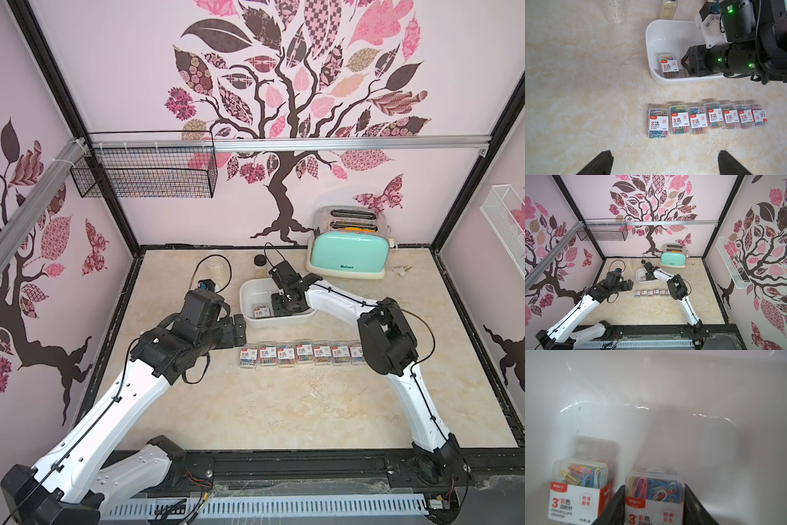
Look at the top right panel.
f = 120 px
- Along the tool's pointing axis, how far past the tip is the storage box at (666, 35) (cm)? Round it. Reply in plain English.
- The storage box at (666, 35) is 34 cm ahead.
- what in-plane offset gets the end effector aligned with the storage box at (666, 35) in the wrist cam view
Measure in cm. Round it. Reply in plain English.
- Correction is 1 cm to the right and 6 cm up.
